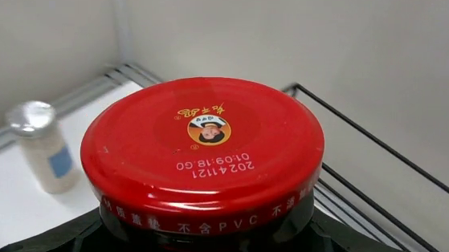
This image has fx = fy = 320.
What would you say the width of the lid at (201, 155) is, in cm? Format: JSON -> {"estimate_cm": 6.0}
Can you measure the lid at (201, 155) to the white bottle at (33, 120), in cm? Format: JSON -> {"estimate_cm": 40.5}
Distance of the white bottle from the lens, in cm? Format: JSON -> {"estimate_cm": 40.0}
